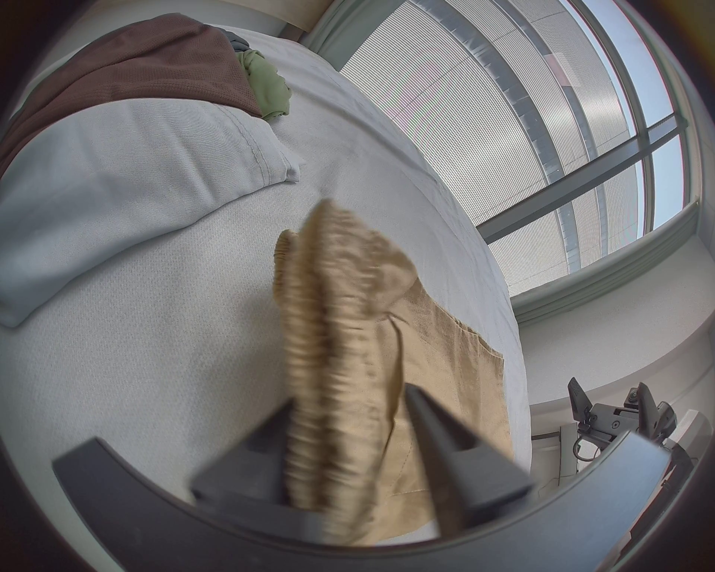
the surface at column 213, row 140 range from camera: 8.7 cm
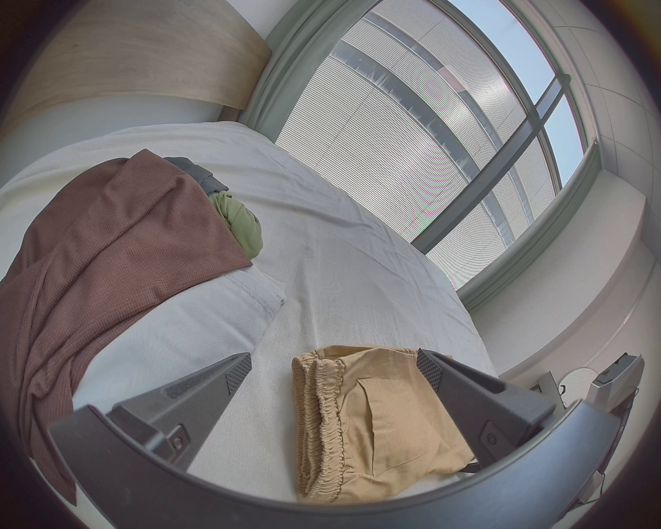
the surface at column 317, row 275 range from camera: 34.4 cm
